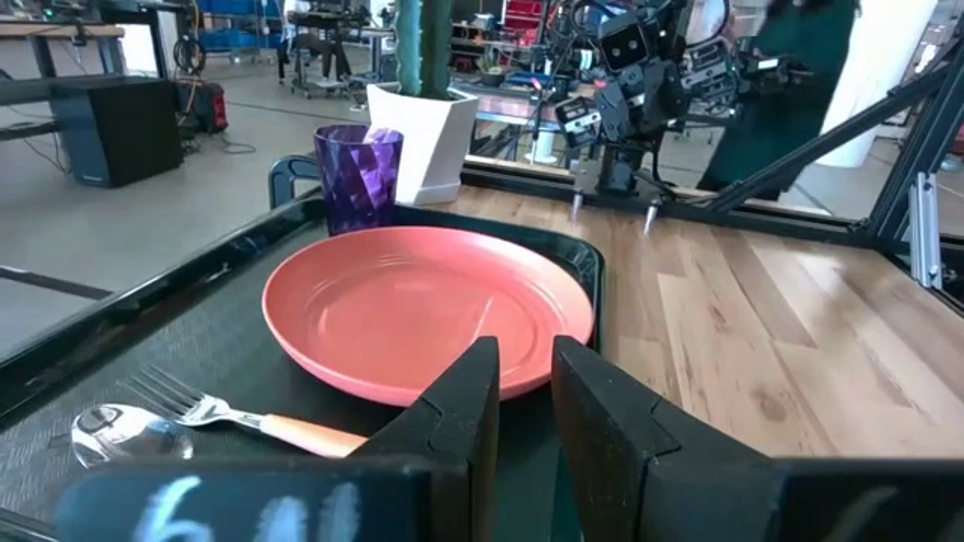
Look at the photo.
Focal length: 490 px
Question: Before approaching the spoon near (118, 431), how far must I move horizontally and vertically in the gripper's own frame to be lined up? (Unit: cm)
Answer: Shift 19.7 centimetres left and 10.3 centimetres down.

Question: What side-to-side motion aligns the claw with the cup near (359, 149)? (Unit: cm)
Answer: Maybe 13.1 centimetres left.

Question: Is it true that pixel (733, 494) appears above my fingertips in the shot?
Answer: No.

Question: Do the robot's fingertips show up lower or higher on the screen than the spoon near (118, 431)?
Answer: The robot's fingertips are higher in the photo.

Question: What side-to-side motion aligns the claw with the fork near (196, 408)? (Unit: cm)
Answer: Maybe 18.2 centimetres left.

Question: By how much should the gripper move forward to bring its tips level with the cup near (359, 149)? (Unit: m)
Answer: 0.378 metres in the pointing direction.

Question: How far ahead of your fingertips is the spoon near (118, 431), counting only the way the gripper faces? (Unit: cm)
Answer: 10.6 centimetres from the fingertips.

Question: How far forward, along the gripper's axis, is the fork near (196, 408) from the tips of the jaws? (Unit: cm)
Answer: Around 14.5 centimetres forward.

